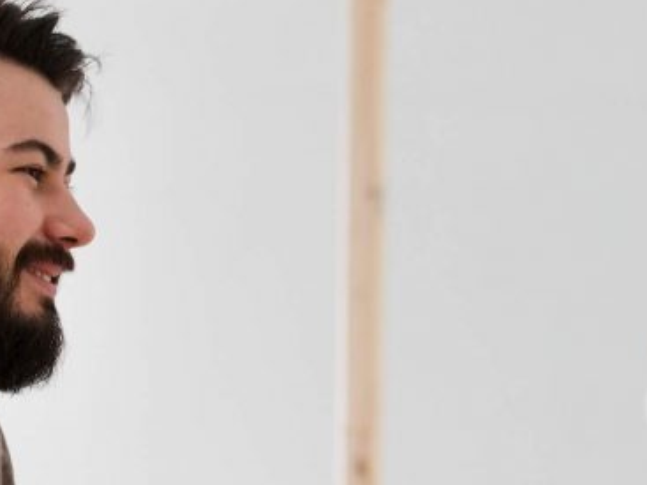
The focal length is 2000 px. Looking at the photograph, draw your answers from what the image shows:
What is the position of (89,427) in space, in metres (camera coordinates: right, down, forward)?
(-0.54, 0.43, 4.67)

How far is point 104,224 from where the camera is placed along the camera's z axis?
4.80 m

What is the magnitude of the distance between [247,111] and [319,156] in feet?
0.71

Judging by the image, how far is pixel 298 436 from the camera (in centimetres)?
460

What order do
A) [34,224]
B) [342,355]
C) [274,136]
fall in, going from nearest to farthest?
[34,224] < [342,355] < [274,136]

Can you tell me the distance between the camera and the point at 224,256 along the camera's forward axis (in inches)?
187

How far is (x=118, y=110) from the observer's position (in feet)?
16.3

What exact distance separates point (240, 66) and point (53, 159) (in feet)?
9.82

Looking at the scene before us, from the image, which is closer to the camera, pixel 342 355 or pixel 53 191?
pixel 53 191

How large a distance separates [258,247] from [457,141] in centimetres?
80

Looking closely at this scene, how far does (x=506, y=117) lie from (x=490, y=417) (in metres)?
0.62

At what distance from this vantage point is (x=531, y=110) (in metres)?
4.13

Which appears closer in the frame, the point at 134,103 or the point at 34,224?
the point at 34,224

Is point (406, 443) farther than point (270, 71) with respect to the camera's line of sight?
No

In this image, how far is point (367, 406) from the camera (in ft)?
13.1

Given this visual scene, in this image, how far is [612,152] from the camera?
412cm

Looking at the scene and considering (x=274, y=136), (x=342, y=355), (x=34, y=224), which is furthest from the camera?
(x=274, y=136)

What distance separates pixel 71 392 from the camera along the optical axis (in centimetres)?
469

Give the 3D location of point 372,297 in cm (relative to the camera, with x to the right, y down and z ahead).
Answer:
(10, 11, 402)

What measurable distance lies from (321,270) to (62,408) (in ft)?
2.24

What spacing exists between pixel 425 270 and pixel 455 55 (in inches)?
18.0

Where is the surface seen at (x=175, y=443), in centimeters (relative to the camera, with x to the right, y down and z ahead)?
(-34, 46, 463)

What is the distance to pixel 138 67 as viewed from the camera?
16.5 ft
